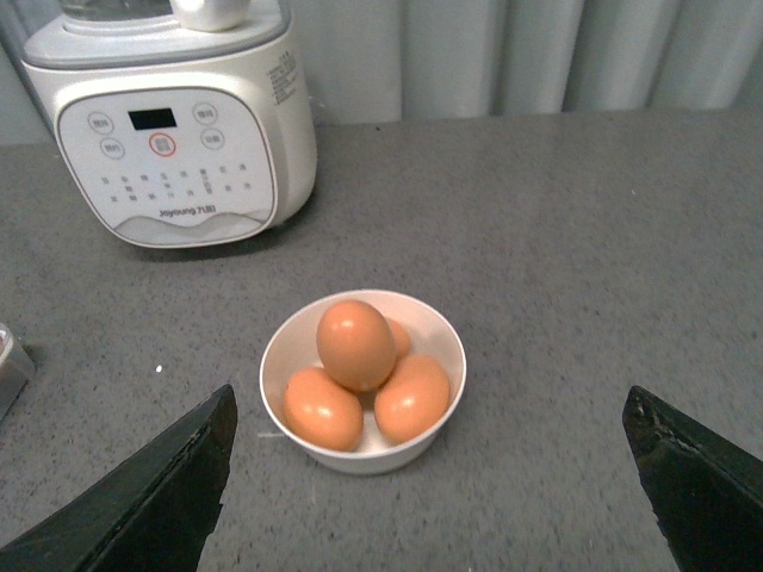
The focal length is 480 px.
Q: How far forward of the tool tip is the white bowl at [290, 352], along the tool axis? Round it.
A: About 16 cm, forward only.
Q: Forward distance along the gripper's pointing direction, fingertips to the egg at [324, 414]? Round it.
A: Approximately 11 cm.
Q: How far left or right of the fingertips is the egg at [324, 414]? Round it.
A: From here, 4 cm to the left.
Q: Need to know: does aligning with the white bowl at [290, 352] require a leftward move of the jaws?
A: yes
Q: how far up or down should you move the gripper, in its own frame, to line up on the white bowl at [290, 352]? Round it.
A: Move the gripper 11 cm down.
